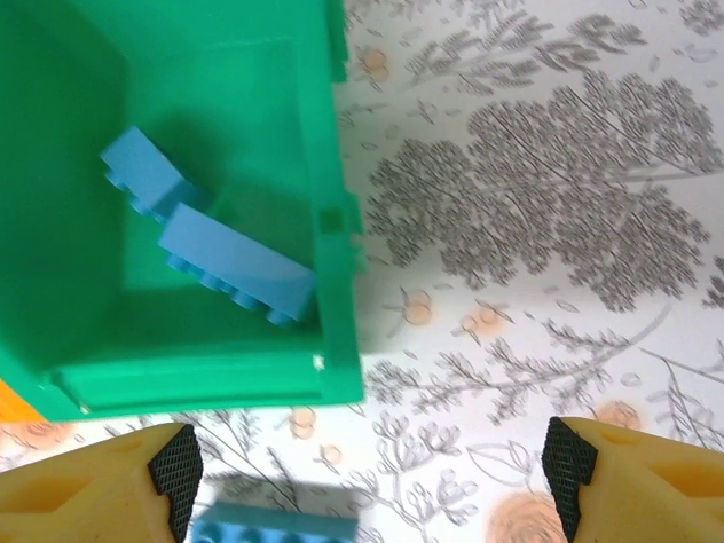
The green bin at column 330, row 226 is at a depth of 5 inches.
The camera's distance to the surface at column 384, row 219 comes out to 8 inches.
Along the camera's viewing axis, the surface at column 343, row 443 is 7 inches out.
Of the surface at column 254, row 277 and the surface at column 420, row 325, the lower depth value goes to the surface at column 254, row 277.
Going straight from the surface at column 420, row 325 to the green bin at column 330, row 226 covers 3 inches.
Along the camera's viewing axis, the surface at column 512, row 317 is 7 inches out.
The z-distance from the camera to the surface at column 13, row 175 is 6 inches.
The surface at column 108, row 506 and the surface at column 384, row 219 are 6 inches apart.
